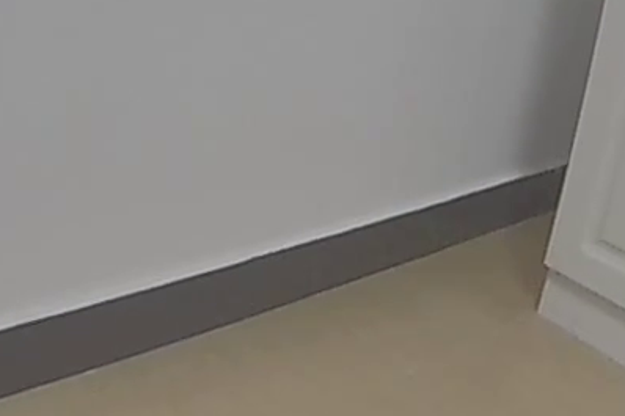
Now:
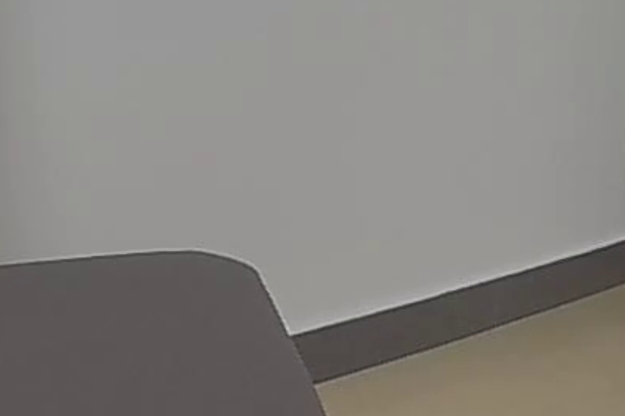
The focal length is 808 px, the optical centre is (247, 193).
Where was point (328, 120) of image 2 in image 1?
[103, 52]
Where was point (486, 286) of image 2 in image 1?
[300, 251]
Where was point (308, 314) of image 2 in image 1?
[82, 289]
